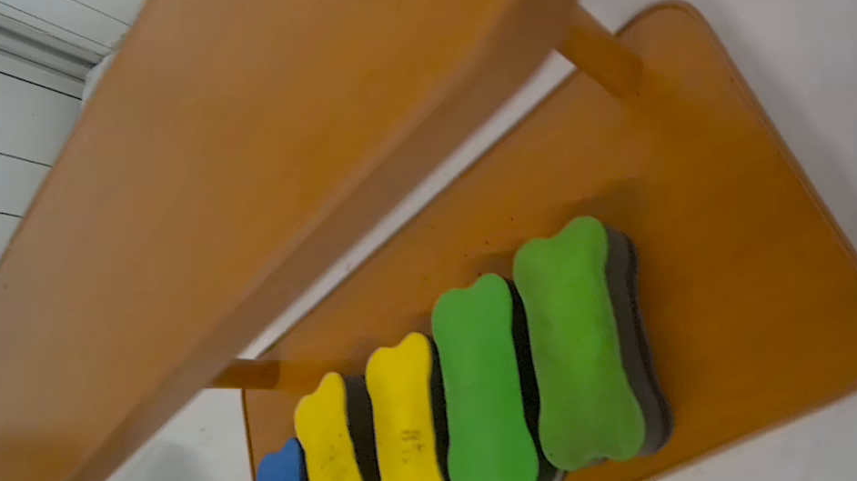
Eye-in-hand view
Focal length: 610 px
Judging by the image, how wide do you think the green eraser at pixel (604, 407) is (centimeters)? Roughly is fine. 4 centimeters
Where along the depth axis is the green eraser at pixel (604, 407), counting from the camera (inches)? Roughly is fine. 7 inches
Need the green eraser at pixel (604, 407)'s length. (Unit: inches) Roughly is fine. 3 inches
